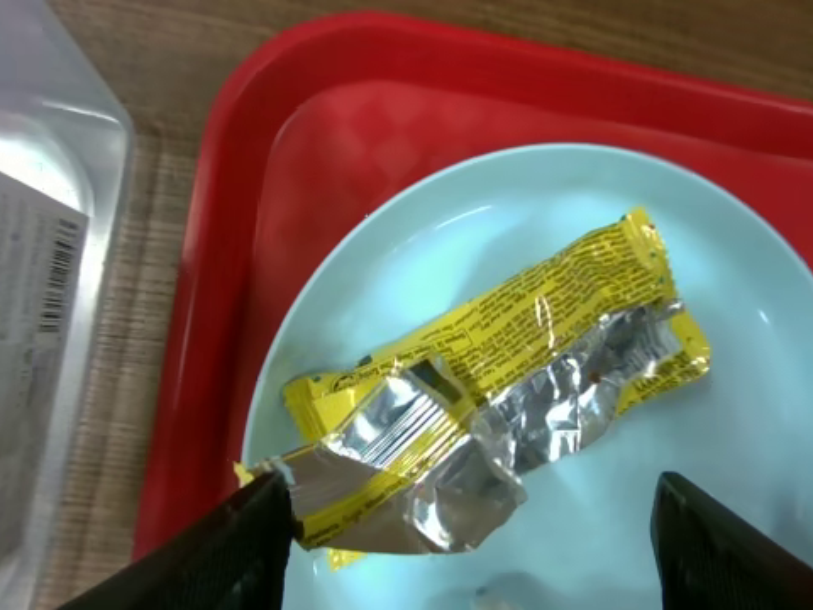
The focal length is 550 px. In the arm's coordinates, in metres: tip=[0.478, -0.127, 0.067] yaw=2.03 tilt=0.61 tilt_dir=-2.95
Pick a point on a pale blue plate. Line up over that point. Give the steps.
Pale blue plate: at (747, 339)
Where the gripper would land: (429, 450)
Offset right in the image: about 0.105 m
Offset up in the image: about 0.035 m
Image right, in the arm's axes = (cos(yaw), sin(yaw)) = (cos(2.03), sin(2.03)) = (-0.443, 0.896)
Image up, in the arm's axes = (-sin(yaw), cos(yaw)) = (-0.896, -0.443)
Move = offset right * image right + offset up * image up = 0.105 * (-0.443, 0.896) + 0.035 * (-0.896, -0.443) = (-0.078, 0.079) m
Goal = tip + move = (0.478, -0.127) + (-0.078, 0.079) = (0.400, -0.048) m
Distance to move = sqrt((-0.078)^2 + 0.079^2) = 0.111 m
Already lined up (within 0.02 m)? 0.111 >= 0.02, so no
